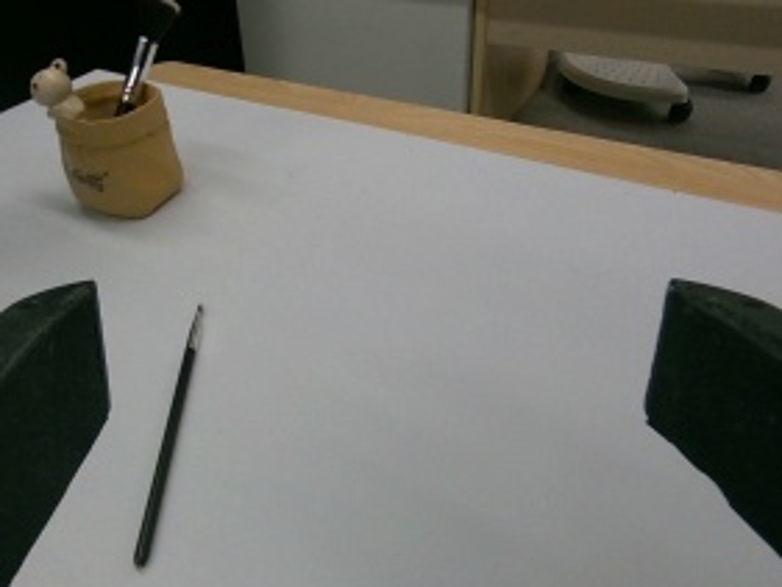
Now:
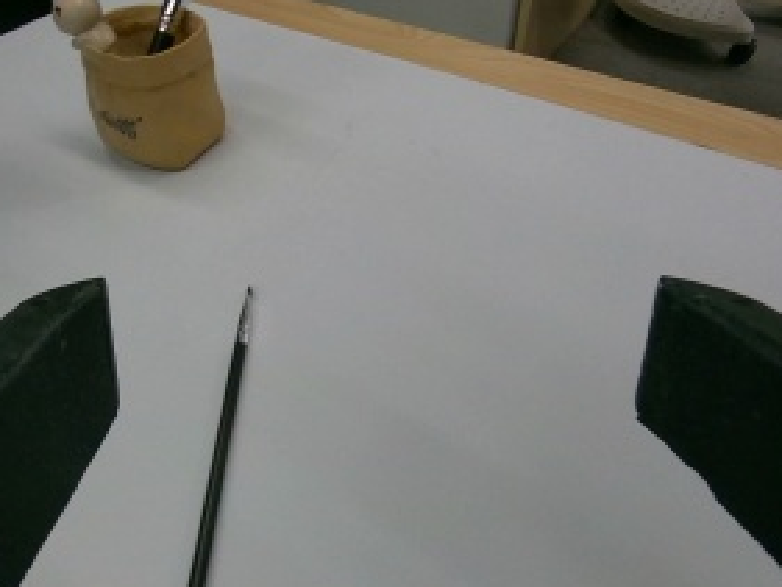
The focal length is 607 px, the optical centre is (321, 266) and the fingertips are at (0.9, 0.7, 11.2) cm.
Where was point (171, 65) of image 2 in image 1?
[131, 126]
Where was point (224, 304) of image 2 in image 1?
[177, 322]
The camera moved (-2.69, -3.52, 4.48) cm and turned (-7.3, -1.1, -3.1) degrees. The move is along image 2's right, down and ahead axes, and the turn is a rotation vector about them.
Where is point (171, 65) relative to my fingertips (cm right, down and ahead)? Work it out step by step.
Match in image 1: (131, 126)
Lens distortion: small
Corrected for the turn = (131, 126) rotated by (7.3, 1.1, 3.1) degrees = (147, 32)
Shift in y = 32 - 65 = -33 px
Pixels from centre = 32 - 266 = -234 px
Depth = (focal length * move down - pixels from centre * move ahead) / shift = (607 * (-3.52) - (-234) * 4.48) / (-33) = (-2136.64 - (-1048.32)) / (-33) = -1088.32 / (-33) = 33.0 cm
Right of the camera = (x - centre x) * depth / focal length = (171 - 321) * 33.0 / 607 = -8.2 cm
Down from the camera = (y - centre y) * depth / focal length = (65 - 266) * 33.0 / 607 = -10.9 cm
From the fingertips = (right, down, depth) - fingertips = (-8.2, -10.9, 33.0) - (0.9, 0.7, 11.2) = (-9.1, -11.6, 21.8) cm
If I closed now, would that point be between the fingertips? no
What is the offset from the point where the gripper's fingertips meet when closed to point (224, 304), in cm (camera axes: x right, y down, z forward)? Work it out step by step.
Match in image 1: (177, 322)
Lens distortion: small
Corrected for the turn = (177, 322) rotated by (7.3, 1.1, 3.1) degrees = (189, 237)
Shift in y = 237 - 304 = -67 px
Pixels from centre = 237 - 266 = -29 px
Depth = (focal length * move down - pixels from centre * move ahead) / shift = (607 * (-3.52) - (-29) * 4.48) / (-67) = (-2136.64 - (-129.92)) / (-67) = -2006.72 / (-67) = 30.0 cm
Right of the camera = (x - centre x) * depth / focal length = (224 - 321) * 30.0 / 607 = -4.8 cm
Down from the camera = (y - centre y) * depth / focal length = (304 - 266) * 30.0 / 607 = 1.9 cm
From the fingertips = (right, down, depth) - fingertips = (-4.8, 1.9, 30.0) - (0.9, 0.7, 11.2) = (-5.7, 1.2, 18.8) cm
If I closed now, would that point be between the fingertips? no
